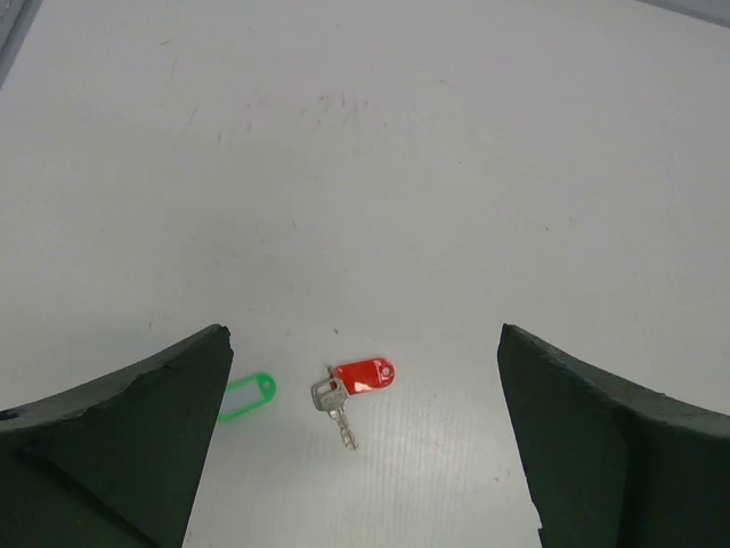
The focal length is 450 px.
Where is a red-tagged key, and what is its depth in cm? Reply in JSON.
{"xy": [373, 373], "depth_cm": 33.2}
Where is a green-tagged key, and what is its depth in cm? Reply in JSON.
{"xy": [254, 391], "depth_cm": 31.6}
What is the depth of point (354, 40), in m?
0.416
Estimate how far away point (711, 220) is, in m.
0.431
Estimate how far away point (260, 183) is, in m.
0.361
